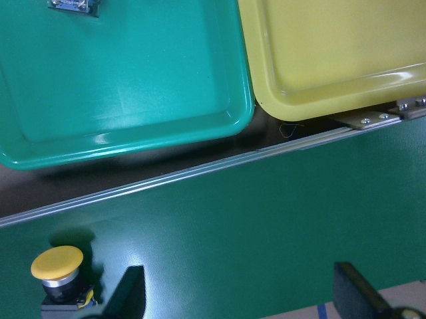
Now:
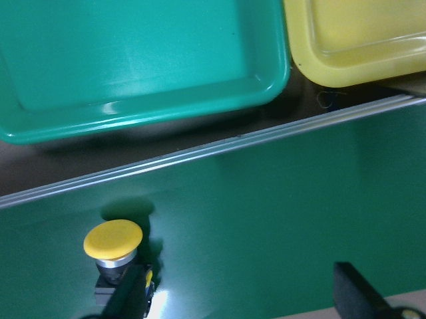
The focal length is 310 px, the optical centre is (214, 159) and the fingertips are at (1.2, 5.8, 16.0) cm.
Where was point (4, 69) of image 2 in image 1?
[11, 105]
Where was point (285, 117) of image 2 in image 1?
[254, 145]
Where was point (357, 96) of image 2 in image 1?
[311, 128]
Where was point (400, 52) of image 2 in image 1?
[343, 92]
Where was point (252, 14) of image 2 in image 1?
[223, 61]
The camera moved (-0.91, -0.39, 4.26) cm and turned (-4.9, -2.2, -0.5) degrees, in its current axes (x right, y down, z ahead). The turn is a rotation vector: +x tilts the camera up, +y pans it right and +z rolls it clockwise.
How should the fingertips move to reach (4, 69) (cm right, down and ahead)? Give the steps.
Match in image 1: (11, 105)
Lens distortion: small
Corrected for the turn = (11, 105) rotated by (4.9, 2.2, 0.5) degrees = (25, 77)
Disparity in x = 25 - 4 = 21 px
Pixels from centre = 25 - 214 = -189 px
Depth = (focal length × move right - pixels from centre × move ahead) / disparity = (310 × (-0.91) - (-189) × 4.26) / 21 = (-282.1 - (-805.14)) / 21 = 523.04 / 21 = 24.9 cm
Right of the camera ≈ -17.0 cm
Down from the camera ≈ -7.3 cm
From the fingertips = (right, down, depth) - fingertips = (-17.0, -7.3, 24.9) - (1.2, 5.8, 16.0) = (-18.2, -13.1, 8.9) cm
Between the fingers? no
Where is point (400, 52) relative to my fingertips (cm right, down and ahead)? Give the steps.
Match in image 1: (343, 92)
Lens distortion: small
Corrected for the turn = (343, 92) rotated by (4.9, 2.2, 0.5) degrees = (361, 63)
Disparity in x = 361 - 400 = -39 px
Pixels from centre = 361 - 214 = 147 px
Depth = (focal length × move right - pixels from centre × move ahead) / disparity = (310 × (-0.91) - 147 × 4.26) / (-39) = (-282.1 - 626.22) / (-39) = -908.32 / (-39) = 23.3 cm
Right of the camera = (x - centre x) × depth / focal length = (400 - 214) × 23.3 / 310 = 14.0 cm
Down from the camera = (y - centre y) × depth / focal length = (52 - 159) × 23.3 / 310 = -8.0 cm
From the fingertips = (right, down, depth) - fingertips = (14.0, -8.0, 23.3) - (1.2, 5.8, 16.0) = (12.8, -13.8, 7.3) cm
Between the fingers? no
